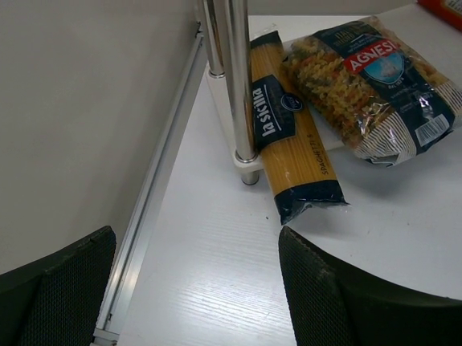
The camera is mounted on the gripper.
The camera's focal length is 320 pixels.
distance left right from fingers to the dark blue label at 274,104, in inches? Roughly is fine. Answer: right by 3 in
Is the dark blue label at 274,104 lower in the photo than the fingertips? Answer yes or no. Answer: no
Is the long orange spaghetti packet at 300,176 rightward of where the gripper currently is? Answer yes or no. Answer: yes
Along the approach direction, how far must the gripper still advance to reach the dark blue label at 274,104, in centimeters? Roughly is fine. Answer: approx. 26 cm
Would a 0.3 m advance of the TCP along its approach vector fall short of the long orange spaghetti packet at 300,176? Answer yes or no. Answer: no
